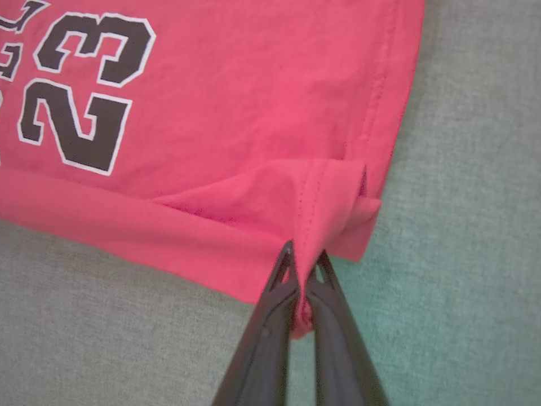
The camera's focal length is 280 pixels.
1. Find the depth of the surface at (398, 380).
125mm
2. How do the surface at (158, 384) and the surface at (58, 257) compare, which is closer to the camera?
the surface at (158, 384)
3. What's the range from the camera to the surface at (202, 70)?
166mm
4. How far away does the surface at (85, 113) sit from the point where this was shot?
178mm
